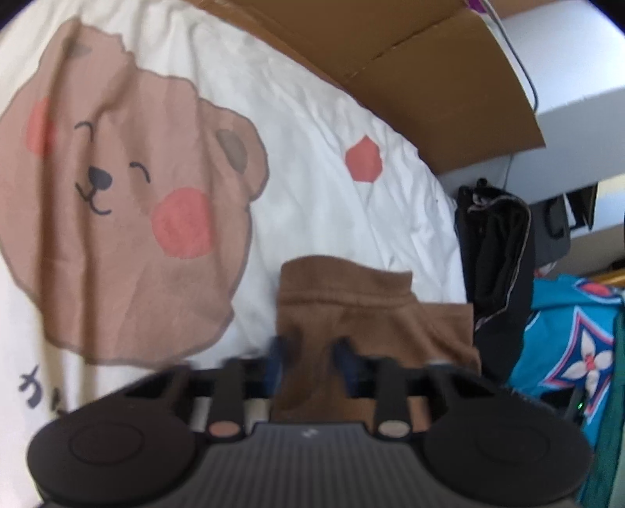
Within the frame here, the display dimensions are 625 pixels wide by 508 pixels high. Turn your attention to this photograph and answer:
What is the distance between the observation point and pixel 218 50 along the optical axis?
0.601 ft

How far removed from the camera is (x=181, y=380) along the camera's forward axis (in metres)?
0.082

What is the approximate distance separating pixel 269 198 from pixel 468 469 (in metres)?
0.181

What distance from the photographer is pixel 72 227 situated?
9.9cm

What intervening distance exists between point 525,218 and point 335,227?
279 mm

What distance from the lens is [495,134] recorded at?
1.030ft

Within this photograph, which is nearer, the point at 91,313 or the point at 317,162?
the point at 91,313

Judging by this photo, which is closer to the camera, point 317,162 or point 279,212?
point 279,212

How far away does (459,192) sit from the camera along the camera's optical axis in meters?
0.446

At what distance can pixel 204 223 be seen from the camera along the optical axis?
0.481ft

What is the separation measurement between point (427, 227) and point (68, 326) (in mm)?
361

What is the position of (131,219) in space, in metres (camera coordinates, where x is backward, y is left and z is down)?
(-0.122, 0.089, -0.029)

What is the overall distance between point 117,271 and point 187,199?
55 mm

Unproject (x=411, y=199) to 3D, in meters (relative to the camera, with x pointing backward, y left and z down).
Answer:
(-0.329, -0.125, -0.097)

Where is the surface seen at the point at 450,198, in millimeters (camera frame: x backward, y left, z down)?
(-459, -252, -144)

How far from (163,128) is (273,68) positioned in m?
0.151

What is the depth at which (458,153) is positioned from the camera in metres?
0.376

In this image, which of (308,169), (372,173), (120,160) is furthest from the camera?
(372,173)

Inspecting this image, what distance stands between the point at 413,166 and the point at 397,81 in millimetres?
120

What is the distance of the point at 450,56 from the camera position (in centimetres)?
24.0

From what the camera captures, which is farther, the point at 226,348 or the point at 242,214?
the point at 242,214

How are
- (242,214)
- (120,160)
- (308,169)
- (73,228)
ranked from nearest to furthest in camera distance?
1. (73,228)
2. (120,160)
3. (242,214)
4. (308,169)

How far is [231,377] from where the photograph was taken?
0.283 ft
